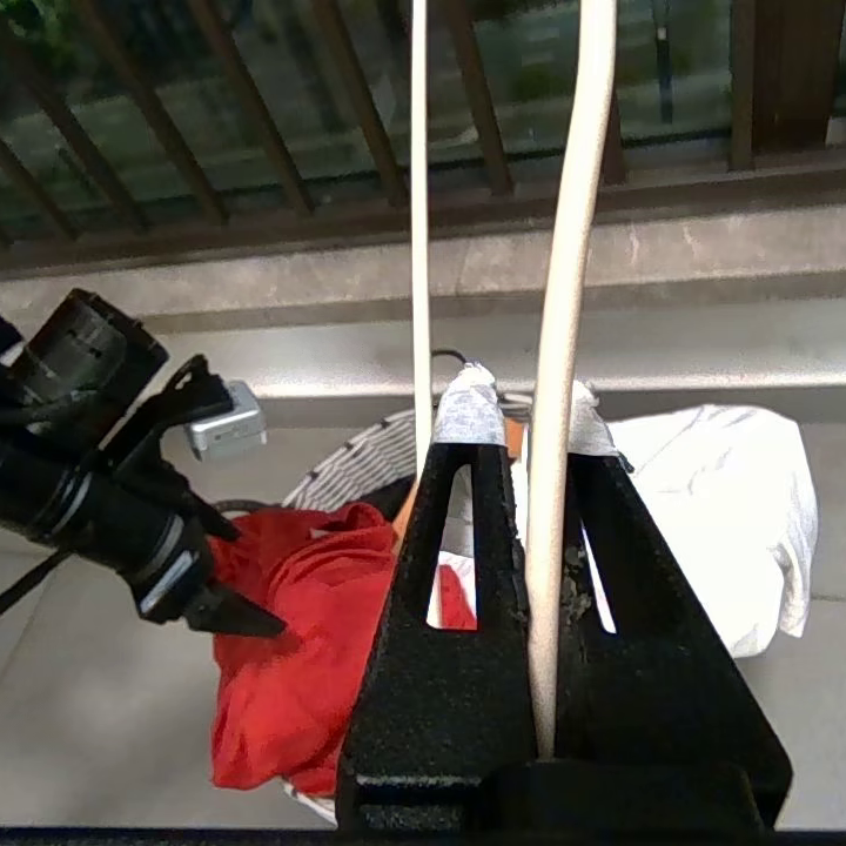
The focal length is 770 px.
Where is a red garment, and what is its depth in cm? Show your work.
Pixel: (308, 562)
Endpoints: (302, 791), (303, 511)
Apparent size = √((303 − 302)² + (791 − 511)²) = 280 px
Physical size ≈ 20.2 cm
Distance = focal length × physical size ÷ apparent size = 770 × 20.2 ÷ 280 = 55.5 cm
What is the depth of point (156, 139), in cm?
91.6
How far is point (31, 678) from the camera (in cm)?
110.5
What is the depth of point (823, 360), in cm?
92.4
